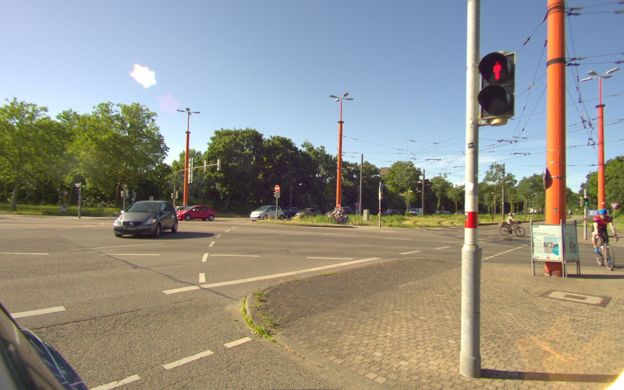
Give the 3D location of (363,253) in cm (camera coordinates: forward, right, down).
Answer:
(1214, 211, 215)

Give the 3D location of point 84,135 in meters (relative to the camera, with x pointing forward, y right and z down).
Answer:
(48.50, -33.32, -8.46)

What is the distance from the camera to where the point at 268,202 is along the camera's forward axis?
5250 centimetres

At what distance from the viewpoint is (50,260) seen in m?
8.88

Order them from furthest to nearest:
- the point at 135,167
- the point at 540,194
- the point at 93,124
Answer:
the point at 540,194 → the point at 135,167 → the point at 93,124

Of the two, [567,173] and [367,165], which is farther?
[367,165]

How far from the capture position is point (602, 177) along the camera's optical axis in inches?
2257

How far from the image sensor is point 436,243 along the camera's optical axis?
1692 centimetres

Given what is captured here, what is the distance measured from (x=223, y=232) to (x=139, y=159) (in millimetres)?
38414

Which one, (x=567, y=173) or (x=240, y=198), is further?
(x=240, y=198)

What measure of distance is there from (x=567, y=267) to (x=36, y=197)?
87.0 m

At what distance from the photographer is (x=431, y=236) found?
72.1 ft

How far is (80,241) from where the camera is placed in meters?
13.1

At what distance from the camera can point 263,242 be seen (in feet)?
48.0

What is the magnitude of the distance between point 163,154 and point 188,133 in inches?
661

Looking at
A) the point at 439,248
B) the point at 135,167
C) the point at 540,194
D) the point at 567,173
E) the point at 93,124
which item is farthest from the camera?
the point at 540,194

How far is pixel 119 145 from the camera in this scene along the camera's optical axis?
49783 millimetres

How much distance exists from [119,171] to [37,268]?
4696cm

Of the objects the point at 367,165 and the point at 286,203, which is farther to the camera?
the point at 367,165

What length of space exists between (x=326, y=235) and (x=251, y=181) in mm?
40056

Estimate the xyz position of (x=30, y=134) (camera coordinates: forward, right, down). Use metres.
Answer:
(42.65, -36.43, -7.61)

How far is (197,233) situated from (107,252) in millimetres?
7947

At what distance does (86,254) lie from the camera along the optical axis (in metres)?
10.0
